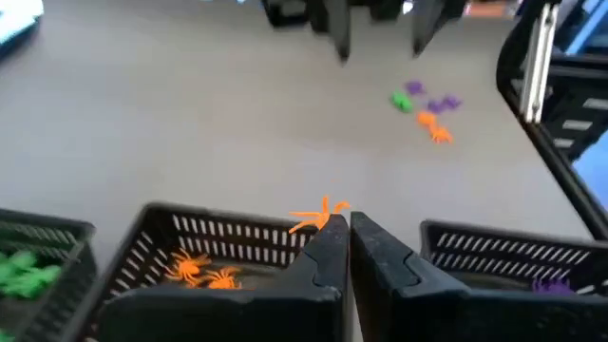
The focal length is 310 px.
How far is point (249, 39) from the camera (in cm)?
51.9
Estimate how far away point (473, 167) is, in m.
0.36
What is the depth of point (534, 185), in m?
0.35
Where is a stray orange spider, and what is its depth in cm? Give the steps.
Position in the image: (222, 279)
Edge pixels: (200, 277), (234, 277)
Apparent size = 234 − 200 = 34 px
True size ≈ 2.6 cm
Distance = focal length × true size ÷ apparent size = 310 × 2.6 ÷ 34 = 23.7 cm
